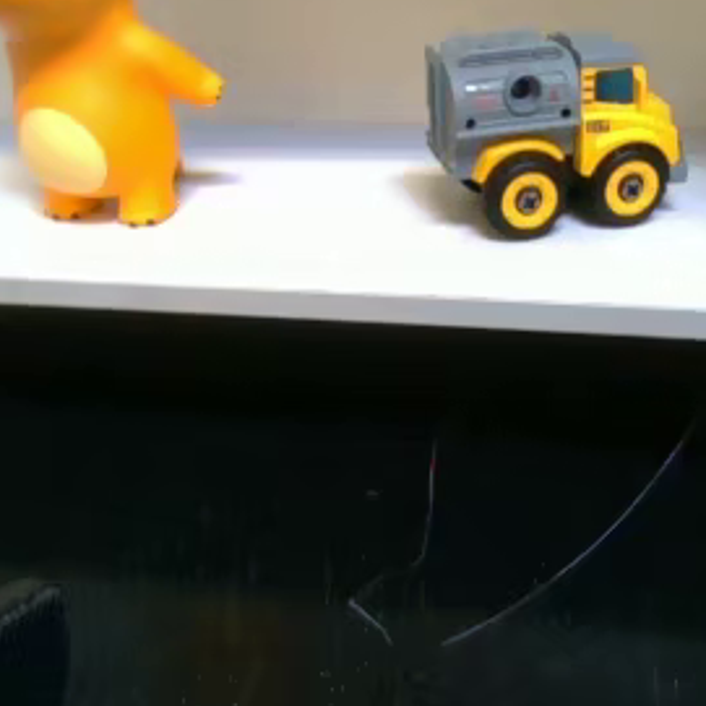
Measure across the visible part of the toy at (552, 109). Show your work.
Real size ≈ 6.1 cm
Edges: (546, 37), (562, 203)
Apparent size = sqrt((562 - 546)^2 + (203 - 37)^2) = 167 px
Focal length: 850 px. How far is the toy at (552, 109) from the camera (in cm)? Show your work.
Distance from the camera = focal length * real size / apparent size = 850 * 6.1 / 167 = 31.0 cm
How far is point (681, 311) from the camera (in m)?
0.288
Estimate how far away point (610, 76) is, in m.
0.317
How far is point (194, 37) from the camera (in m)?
0.460
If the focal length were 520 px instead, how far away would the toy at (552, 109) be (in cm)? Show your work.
Distance from the camera = focal length * real size / apparent size = 520 * 6.1 / 167 = 19.0 cm
